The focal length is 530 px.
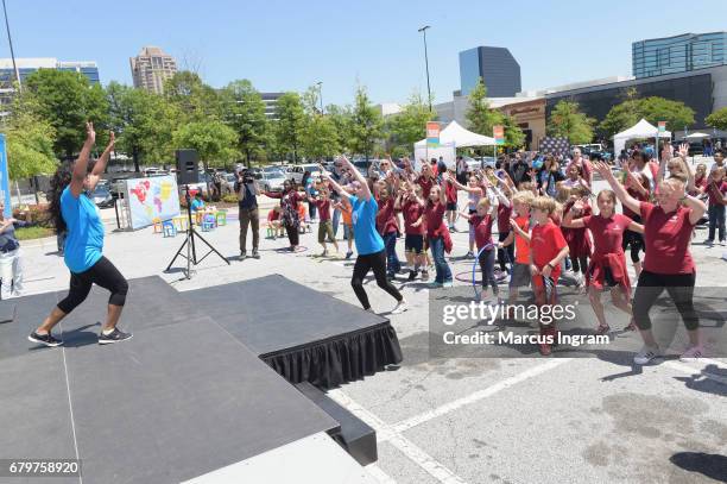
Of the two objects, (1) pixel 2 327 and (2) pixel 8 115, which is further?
(2) pixel 8 115

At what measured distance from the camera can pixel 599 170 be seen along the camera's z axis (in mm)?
5336

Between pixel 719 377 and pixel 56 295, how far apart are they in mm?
7853

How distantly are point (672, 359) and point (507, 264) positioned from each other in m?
4.42

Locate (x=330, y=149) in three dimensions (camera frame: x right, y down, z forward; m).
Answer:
(-2.91, -8.26, 46.91)

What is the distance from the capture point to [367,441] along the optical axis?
378 cm

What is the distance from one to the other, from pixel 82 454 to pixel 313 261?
8.72 meters

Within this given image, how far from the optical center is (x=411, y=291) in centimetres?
852

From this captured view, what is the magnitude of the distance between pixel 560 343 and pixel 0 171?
11071 millimetres

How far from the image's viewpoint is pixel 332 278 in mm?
9992

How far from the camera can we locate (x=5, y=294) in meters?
8.70

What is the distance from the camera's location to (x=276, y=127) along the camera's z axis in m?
53.0

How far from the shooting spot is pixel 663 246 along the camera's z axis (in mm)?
4781

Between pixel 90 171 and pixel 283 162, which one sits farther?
pixel 283 162

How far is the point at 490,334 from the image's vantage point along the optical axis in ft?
21.1

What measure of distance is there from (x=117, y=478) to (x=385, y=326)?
3.12 metres

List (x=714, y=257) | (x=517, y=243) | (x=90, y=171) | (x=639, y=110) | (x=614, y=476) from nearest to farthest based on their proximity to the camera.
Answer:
1. (x=614, y=476)
2. (x=90, y=171)
3. (x=517, y=243)
4. (x=714, y=257)
5. (x=639, y=110)

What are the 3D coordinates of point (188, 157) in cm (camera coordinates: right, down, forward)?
(-366, -176, 1100)

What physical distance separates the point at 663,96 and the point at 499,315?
86083 millimetres

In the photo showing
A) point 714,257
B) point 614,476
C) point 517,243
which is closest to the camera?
point 614,476

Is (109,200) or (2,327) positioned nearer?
(2,327)

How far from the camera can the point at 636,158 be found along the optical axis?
930 centimetres

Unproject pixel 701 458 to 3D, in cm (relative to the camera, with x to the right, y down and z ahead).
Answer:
(234, 150, 364)
